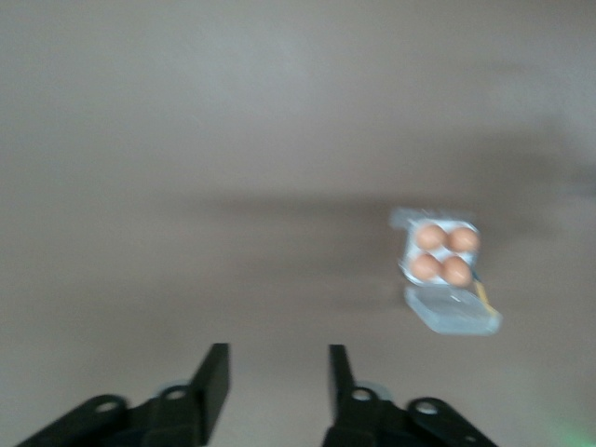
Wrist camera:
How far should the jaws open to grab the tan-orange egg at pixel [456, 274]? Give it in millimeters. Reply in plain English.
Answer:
Width-wise, the tan-orange egg at pixel [456, 274] comes in at 39 mm.
